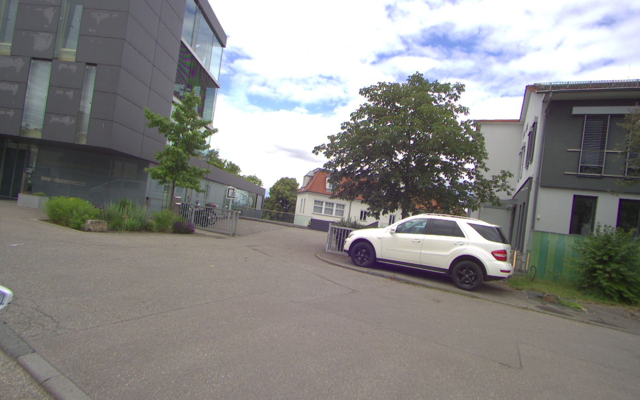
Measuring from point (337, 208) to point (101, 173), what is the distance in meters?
27.4

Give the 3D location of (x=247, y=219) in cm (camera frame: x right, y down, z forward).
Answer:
(-691, 94, 3055)

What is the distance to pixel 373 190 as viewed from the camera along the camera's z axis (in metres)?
13.1

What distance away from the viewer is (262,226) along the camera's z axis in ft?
80.6

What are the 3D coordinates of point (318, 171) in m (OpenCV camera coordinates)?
(-0.42, -4.56, 41.45)

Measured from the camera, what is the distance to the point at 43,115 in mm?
13637

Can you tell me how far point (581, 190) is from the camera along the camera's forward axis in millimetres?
13728

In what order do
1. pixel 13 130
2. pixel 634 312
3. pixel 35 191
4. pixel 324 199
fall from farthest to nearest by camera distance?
pixel 324 199
pixel 35 191
pixel 13 130
pixel 634 312

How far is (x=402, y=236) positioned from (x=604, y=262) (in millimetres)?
6121

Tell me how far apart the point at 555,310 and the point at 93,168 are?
64.4 feet

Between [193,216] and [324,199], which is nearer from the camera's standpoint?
[193,216]

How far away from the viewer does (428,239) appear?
888 cm

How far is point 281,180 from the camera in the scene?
7224cm

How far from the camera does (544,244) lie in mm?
11874

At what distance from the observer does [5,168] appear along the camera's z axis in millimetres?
16731

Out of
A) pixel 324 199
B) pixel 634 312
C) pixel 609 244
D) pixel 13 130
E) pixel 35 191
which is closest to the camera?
pixel 634 312

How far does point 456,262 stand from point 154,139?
14.9 meters

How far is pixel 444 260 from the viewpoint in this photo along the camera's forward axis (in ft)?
28.2

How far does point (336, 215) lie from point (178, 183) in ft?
96.8

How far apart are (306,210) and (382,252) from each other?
3017cm

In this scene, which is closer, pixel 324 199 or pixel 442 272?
pixel 442 272

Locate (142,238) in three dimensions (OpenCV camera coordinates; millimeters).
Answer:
(-5262, 845, 9682)
